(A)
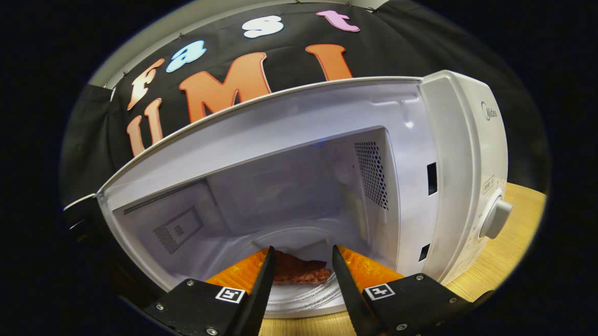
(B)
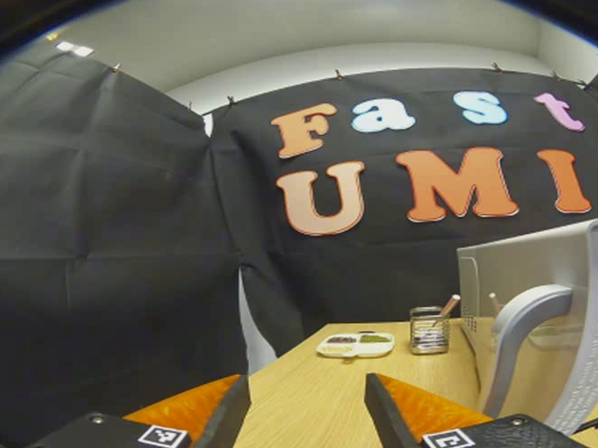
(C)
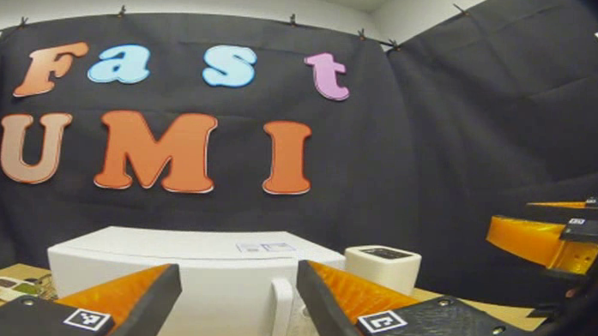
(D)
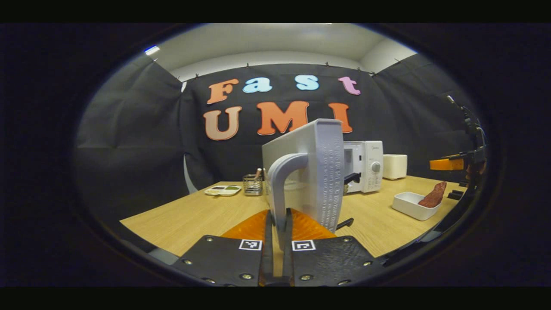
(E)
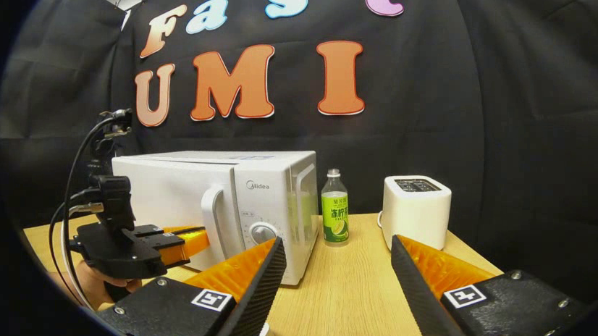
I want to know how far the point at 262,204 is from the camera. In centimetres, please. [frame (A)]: 32.6 centimeters.
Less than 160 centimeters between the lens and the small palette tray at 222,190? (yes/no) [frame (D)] Yes.
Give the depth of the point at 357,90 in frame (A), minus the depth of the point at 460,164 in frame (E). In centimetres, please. -58.8 centimeters.
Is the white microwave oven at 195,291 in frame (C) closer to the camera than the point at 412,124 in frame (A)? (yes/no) No.
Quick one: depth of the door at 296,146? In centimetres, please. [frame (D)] 15.0 centimeters.
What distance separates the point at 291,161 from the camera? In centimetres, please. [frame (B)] 116.0 centimeters.
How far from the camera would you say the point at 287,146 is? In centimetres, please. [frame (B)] 121.4 centimeters.
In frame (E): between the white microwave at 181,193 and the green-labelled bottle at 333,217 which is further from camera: The green-labelled bottle.
